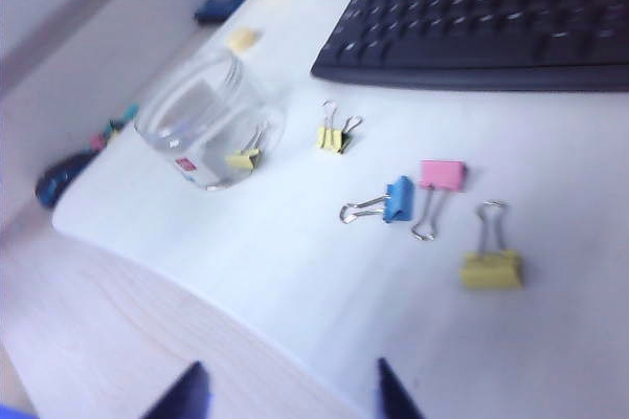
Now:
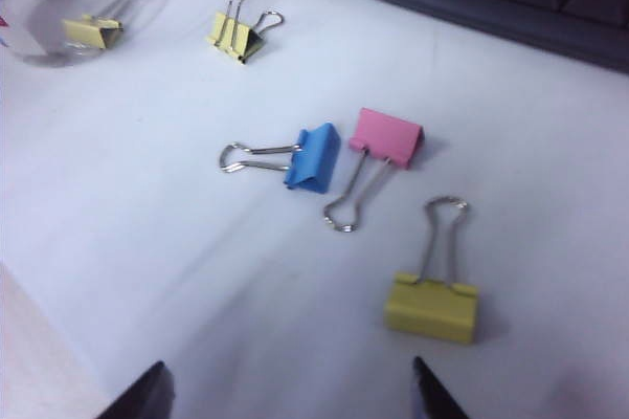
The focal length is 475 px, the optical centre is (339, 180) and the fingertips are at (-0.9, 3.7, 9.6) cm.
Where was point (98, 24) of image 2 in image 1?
[247, 154]
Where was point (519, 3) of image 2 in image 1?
[510, 67]
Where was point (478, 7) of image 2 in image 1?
[485, 77]
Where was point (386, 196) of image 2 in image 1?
[451, 211]
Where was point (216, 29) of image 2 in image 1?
[320, 138]
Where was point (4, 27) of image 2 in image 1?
[194, 170]
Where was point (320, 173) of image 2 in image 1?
[405, 207]
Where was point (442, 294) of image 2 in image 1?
[495, 260]
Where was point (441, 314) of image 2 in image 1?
[494, 270]
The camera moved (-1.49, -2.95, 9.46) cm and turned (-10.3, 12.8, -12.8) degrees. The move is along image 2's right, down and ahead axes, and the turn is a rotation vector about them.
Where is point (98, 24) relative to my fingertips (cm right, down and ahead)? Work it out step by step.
In image 1: (247, 154)
Lens distortion: small
Corrected for the turn = (247, 154) rotated by (10.3, -12.8, 12.8) degrees = (145, 27)
Disparity in x = 145 - 98 = 47 px
Pixels from centre = 145 - 339 = -194 px
Depth = (focal length * move right - pixels from centre * move ahead) / disparity = (475 * (-1.49) - (-194) * 9.46) / 47 = (-707.75 - (-1835.24)) / 47 = 1127.49 / 47 = 24.0 cm
Right of the camera ~ -12.0 cm
Down from the camera ~ -7.8 cm
Offset = (right, down, depth) - fingertips = (-12.0, -7.8, 24.0) - (-0.9, 3.7, 9.6) = (-11.1, -11.5, 14.4) cm
Between the fingers? no
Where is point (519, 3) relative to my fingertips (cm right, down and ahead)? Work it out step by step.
In image 1: (510, 67)
Lens distortion: small
Corrected for the turn = (510, 67) rotated by (10.3, -12.8, 12.8) degrees = (433, 12)
Disparity in x = 433 - 519 = -86 px
Pixels from centre = 433 - 339 = 94 px
Depth = (focal length * move right - pixels from centre * move ahead) / disparity = (475 * (-1.49) - 94 * 9.46) / (-86) = (-707.75 - 889.24) / (-86) = -1596.99 / (-86) = 18.6 cm
Right of the camera = (x - centre x) * depth / focal length = (519 - 339) * 18.6 / 475 = 7.0 cm
Down from the camera = (y - centre y) * depth / focal length = (3 - 180) * 18.6 / 475 = -6.9 cm
Offset = (right, down, depth) - fingertips = (7.0, -6.9, 18.6) - (-0.9, 3.7, 9.6) = (7.9, -10.6, 9.0) cm
Between the fingers? no
